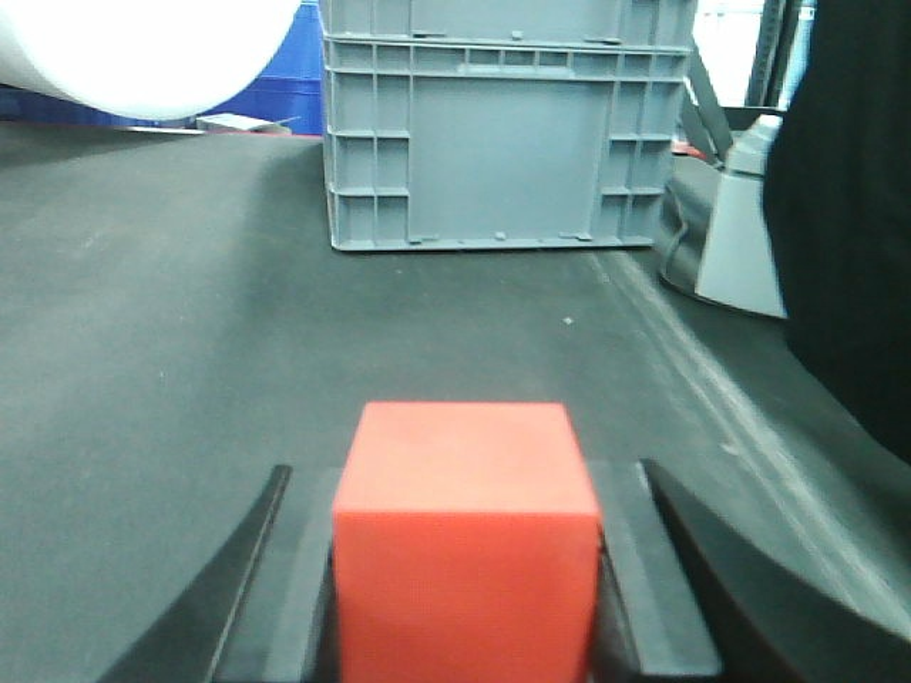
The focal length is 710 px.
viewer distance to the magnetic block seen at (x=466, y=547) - 0.087 m
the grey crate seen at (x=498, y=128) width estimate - 0.224 m
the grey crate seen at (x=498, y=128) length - 0.395 m
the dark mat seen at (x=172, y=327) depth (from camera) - 0.645 m
